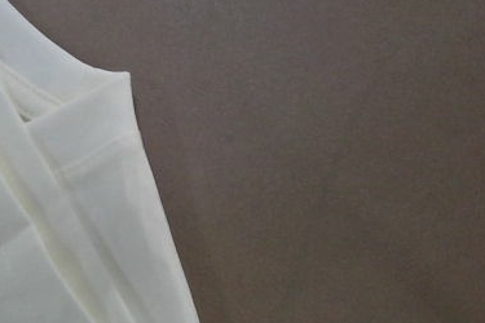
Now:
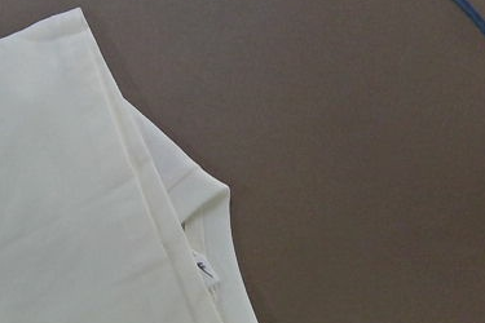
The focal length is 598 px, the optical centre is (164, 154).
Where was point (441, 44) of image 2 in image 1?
out of view
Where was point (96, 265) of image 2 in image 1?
out of view
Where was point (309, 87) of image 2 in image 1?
out of view
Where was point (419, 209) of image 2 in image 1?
out of view
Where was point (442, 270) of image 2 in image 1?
out of view
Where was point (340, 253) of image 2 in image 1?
out of view
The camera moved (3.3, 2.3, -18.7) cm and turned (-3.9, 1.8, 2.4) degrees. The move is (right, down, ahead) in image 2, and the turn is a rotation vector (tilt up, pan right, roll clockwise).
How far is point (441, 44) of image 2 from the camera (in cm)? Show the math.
In image 1: out of view, so can't triangulate
Estimated depth: about 35.9 cm
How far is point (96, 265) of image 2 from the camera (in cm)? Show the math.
In image 1: out of view, so can't triangulate
Estimated depth: about 33.9 cm
